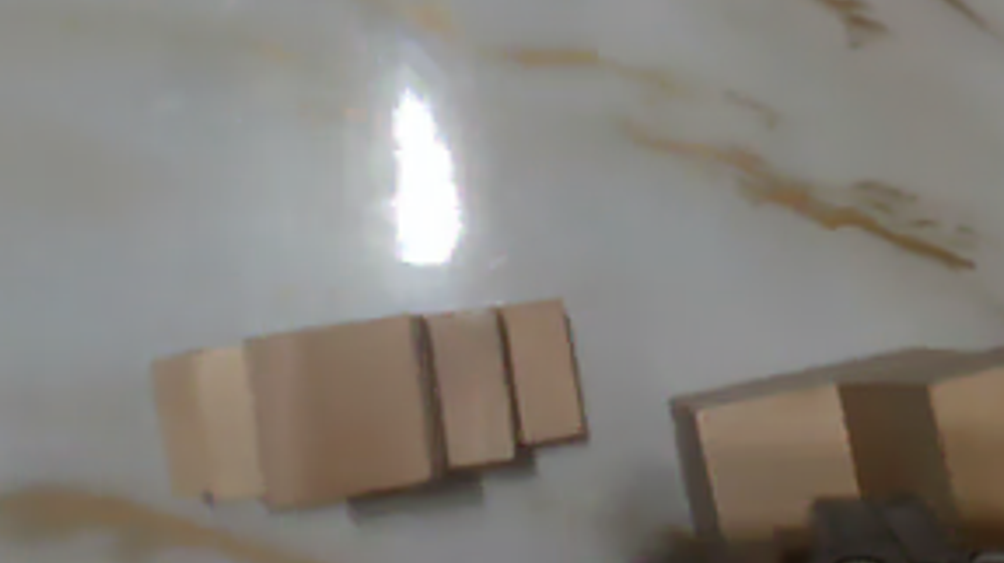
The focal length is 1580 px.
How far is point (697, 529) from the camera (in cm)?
35.5
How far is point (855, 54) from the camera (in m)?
0.379
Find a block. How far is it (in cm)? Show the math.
Location: (474, 375)
Opposite edges: (462, 314), (484, 466)
Apparent span = √((484 - 462)² + (466 - 314)²) = 154 px
Actual span ≈ 3.0 cm
Distance = focal length · actual span / apparent span = 1580 · 3.0 / 154 = 30.8 cm
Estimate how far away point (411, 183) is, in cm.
36.9
